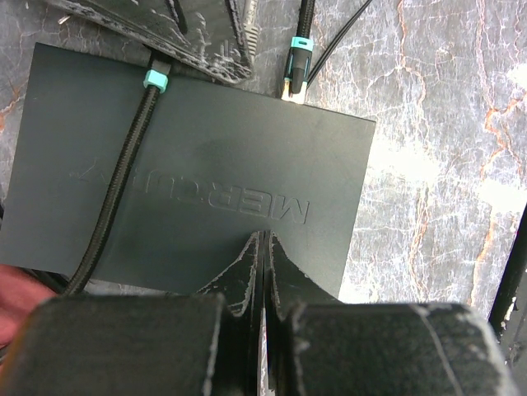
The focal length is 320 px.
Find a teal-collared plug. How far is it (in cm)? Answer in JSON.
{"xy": [299, 58], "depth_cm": 15.7}
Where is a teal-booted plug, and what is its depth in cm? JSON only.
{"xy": [156, 78], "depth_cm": 14.0}
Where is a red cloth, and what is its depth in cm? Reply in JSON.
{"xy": [22, 292], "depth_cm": 16.1}
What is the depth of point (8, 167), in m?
0.168
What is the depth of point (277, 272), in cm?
9.7
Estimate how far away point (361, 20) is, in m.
0.179
